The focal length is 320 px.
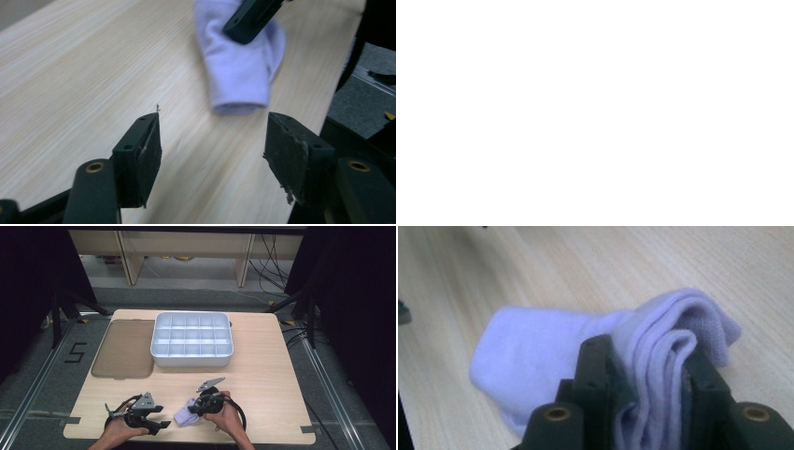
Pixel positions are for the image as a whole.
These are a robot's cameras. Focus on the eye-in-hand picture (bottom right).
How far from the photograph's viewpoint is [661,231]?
149 millimetres

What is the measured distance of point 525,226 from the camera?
0.18 meters

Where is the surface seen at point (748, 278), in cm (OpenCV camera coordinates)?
(6.2, -2.4, 12.8)

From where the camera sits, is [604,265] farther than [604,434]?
Yes

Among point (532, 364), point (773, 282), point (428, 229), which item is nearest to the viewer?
point (532, 364)

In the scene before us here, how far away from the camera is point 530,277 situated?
0.533 ft

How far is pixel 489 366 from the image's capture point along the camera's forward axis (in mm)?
102

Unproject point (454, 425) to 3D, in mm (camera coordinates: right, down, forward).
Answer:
(-62, 39, 144)

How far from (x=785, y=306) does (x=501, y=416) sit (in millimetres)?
122

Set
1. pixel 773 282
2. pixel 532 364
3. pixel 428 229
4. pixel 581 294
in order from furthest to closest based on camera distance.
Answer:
1. pixel 428 229
2. pixel 581 294
3. pixel 773 282
4. pixel 532 364

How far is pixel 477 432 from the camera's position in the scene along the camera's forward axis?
5.47 inches

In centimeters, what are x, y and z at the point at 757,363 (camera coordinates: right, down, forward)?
(5.9, 0.9, 11.5)

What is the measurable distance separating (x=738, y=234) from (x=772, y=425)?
0.10 m

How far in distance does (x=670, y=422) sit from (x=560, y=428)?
3.0cm

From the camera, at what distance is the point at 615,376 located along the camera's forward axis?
8.2 centimetres

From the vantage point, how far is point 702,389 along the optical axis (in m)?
0.07

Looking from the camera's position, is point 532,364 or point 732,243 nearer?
point 532,364

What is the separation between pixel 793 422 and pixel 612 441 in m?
0.07

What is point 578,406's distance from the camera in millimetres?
68

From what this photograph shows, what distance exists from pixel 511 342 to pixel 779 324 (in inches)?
3.79

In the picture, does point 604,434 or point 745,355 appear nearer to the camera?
point 604,434

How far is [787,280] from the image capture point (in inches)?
4.83

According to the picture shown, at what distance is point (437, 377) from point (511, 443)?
5.4cm
